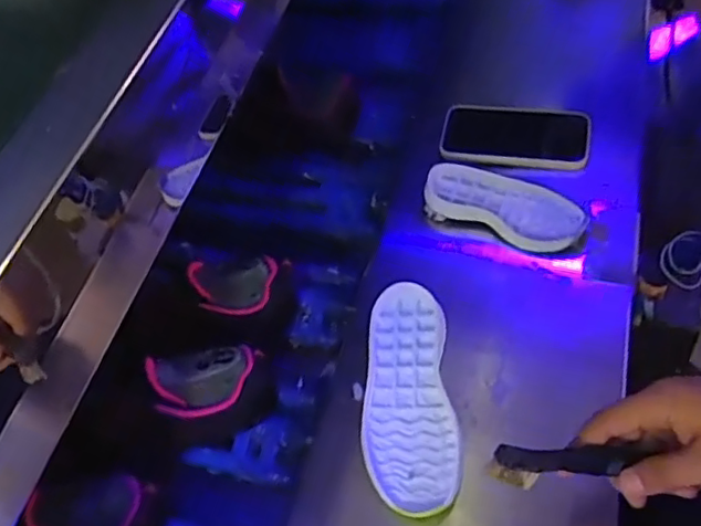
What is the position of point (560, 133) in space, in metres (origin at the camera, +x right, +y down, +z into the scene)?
(0.231, -0.143, 0.734)

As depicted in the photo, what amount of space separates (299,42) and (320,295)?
0.505 m

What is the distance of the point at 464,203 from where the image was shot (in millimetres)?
667

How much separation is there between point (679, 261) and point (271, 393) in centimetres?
38.1

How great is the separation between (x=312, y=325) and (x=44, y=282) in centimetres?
46.9

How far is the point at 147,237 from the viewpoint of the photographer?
31.10 inches

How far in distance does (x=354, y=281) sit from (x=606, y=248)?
0.258 meters

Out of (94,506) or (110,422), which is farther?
(110,422)

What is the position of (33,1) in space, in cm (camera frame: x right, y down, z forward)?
(-22.8, -18.8, 48.0)

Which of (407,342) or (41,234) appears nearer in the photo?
(407,342)

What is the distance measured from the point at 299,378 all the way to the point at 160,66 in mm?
601

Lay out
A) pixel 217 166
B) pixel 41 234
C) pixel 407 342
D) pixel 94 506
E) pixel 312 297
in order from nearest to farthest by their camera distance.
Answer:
pixel 94 506 → pixel 407 342 → pixel 312 297 → pixel 217 166 → pixel 41 234

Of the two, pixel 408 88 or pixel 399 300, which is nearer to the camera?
pixel 399 300

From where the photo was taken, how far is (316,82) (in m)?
0.774

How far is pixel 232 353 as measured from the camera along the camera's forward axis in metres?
0.572

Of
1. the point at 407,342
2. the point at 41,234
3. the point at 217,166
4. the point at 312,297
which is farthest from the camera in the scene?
the point at 41,234

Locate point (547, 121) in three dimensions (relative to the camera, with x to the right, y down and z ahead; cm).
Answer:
(21.7, -15.7, 73.4)

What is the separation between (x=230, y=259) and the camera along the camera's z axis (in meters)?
0.806

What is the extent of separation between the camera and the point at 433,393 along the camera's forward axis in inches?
22.20

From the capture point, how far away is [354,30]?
102.2 centimetres

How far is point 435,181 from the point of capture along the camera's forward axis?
68.6 centimetres

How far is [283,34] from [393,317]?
0.590 meters

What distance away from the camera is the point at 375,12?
101.3 centimetres
